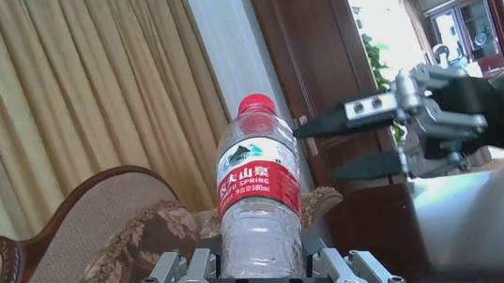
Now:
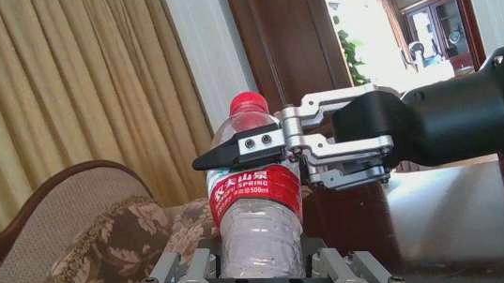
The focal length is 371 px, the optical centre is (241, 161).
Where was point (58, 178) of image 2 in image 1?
[89, 183]
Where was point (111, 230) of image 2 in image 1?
[141, 234]
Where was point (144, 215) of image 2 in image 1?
[173, 219]
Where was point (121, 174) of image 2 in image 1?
[149, 179]
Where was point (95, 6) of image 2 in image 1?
[122, 15]
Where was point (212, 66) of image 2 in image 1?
[237, 71]
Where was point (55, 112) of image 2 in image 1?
[85, 119]
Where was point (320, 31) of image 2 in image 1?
[344, 35]
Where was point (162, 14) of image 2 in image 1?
[186, 22]
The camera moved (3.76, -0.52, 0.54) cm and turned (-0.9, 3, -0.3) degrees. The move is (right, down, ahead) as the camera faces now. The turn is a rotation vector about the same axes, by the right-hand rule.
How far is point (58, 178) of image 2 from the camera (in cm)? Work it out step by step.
Match in image 1: (89, 183)
Lens distortion: small
Corrected for the turn = (89, 183) rotated by (0.9, -3, 0.3) degrees = (66, 177)
Disparity in x = 66 - 58 = 8 px, too small to triangulate
Depth: about 163.0 cm
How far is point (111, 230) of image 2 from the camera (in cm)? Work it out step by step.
Match in image 1: (141, 234)
Lens distortion: small
Corrected for the turn = (141, 234) rotated by (0.9, -3, 0.3) degrees = (120, 228)
Disparity in x = 120 - 111 = 9 px, too small to triangulate
Depth: about 146.5 cm
